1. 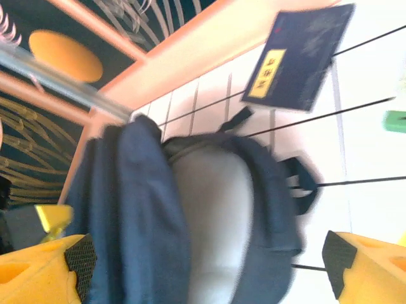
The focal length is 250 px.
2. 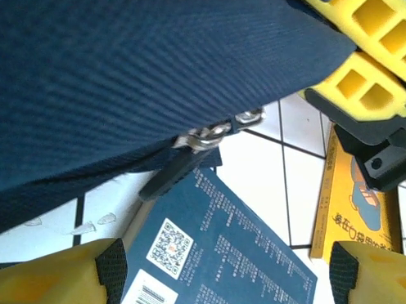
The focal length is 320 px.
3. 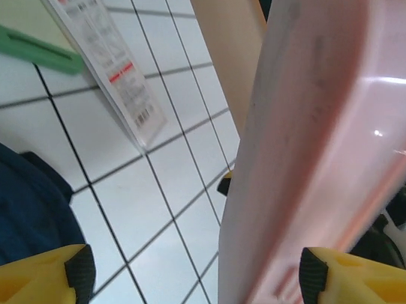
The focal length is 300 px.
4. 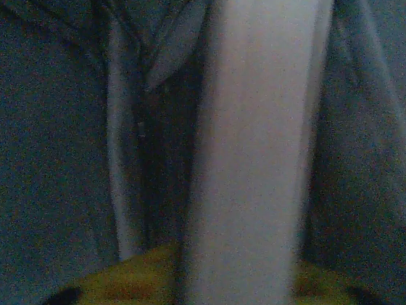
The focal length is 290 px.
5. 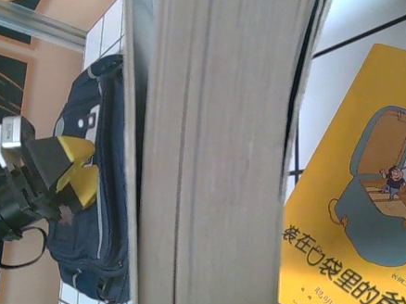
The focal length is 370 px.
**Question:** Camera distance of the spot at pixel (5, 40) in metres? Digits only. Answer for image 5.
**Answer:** 0.821

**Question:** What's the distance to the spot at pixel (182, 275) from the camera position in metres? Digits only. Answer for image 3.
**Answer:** 0.406

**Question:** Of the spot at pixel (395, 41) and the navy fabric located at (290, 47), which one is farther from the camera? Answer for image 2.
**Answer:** spot at pixel (395, 41)

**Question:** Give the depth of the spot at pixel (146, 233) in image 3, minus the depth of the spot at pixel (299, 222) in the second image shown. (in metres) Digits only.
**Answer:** 0.052

